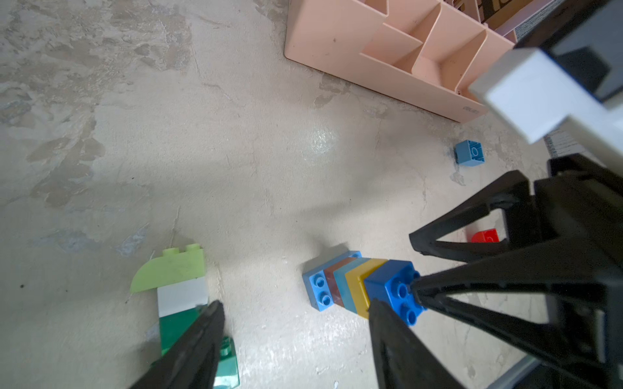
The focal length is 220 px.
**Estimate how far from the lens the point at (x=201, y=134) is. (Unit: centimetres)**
I'd say 22 cm.

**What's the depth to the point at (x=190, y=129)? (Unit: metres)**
It's roughly 0.21 m from the lens.

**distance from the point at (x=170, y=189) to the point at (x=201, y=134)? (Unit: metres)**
About 0.06 m.

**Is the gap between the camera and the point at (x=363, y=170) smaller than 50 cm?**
Yes.

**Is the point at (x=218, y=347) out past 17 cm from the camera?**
No.

